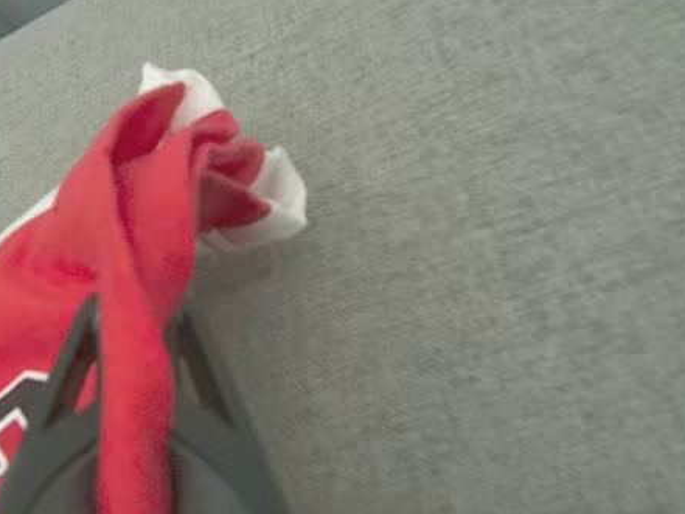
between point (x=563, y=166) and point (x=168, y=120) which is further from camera Point (x=563, y=166)
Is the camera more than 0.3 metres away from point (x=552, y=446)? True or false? False
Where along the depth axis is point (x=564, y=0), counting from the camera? Approx. 0.176 metres
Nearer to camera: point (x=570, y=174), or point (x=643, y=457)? Point (x=643, y=457)
